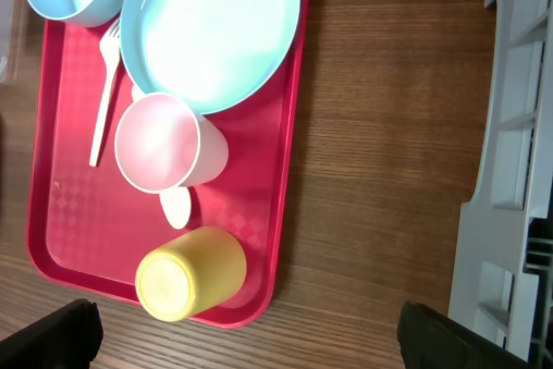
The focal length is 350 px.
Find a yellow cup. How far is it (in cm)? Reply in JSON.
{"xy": [189, 275], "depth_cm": 26.1}
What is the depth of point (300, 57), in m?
0.305
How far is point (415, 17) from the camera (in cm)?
29.1
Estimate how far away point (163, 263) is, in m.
0.266
